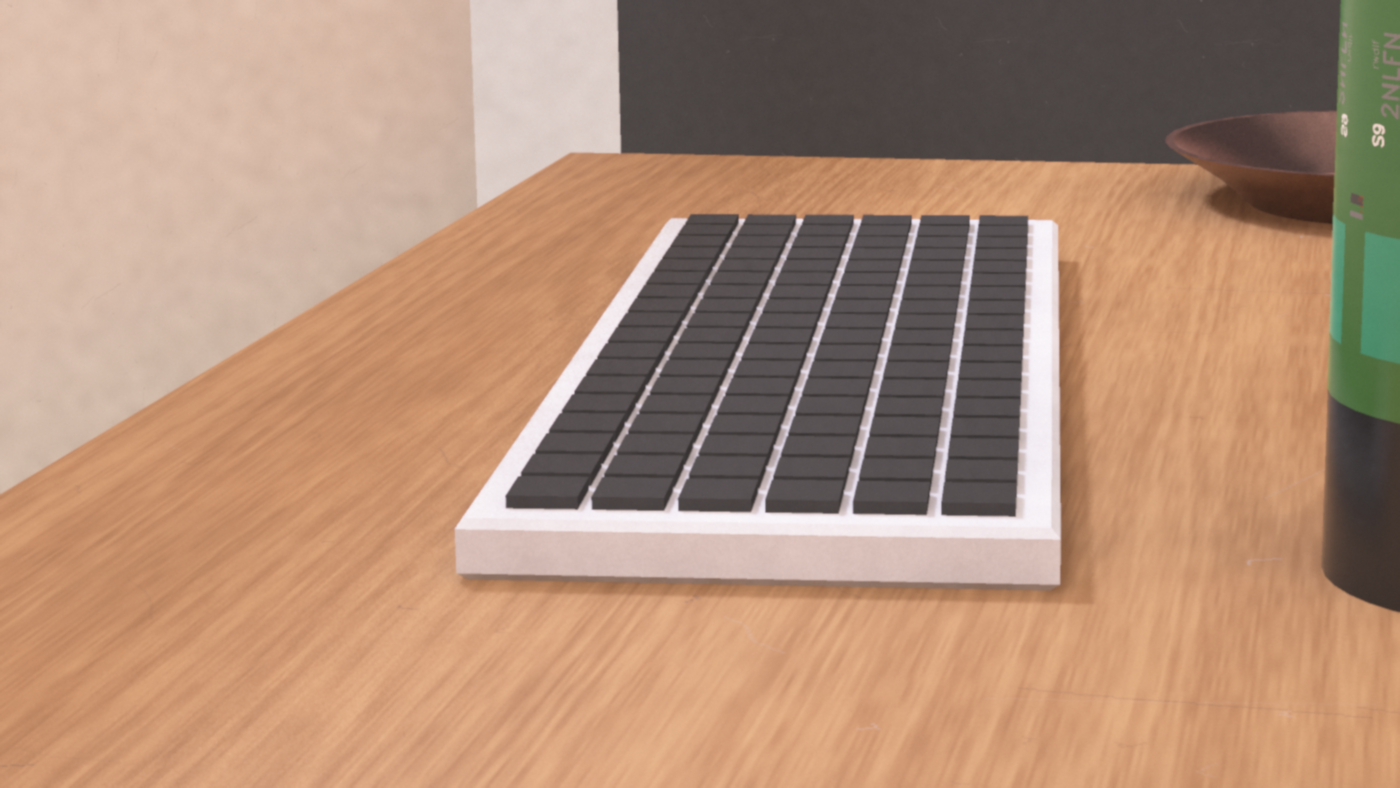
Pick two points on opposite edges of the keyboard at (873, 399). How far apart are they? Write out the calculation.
Actual size ≈ 12.8 cm
Edge pixels: (549, 393), (1058, 403)
Size in the image = √((1058 − 549)² + (403 − 393)²) = 509 px
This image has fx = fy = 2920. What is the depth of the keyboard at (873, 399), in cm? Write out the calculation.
Depth = focal length × actual size ÷ size in the image = 2920 × 12.8 ÷ 509 = 73.4 cm
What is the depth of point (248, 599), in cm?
62.4
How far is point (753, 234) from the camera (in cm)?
92.8
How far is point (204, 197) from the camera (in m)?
0.94
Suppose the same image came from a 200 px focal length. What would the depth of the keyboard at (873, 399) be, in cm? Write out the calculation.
Depth = focal length × actual size ÷ size in the image = 200 × 12.8 ÷ 509 = 5.0 cm
